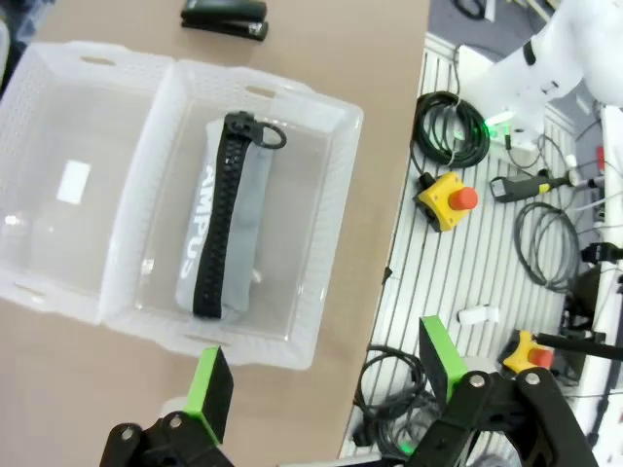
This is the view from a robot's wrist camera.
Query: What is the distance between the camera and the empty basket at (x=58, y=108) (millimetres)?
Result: 354
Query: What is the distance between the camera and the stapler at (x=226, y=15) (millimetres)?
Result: 373
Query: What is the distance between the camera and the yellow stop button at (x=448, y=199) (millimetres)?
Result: 558
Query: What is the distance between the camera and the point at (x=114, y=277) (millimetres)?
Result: 305
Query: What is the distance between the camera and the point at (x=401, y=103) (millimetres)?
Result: 467
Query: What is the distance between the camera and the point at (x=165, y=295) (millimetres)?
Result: 378
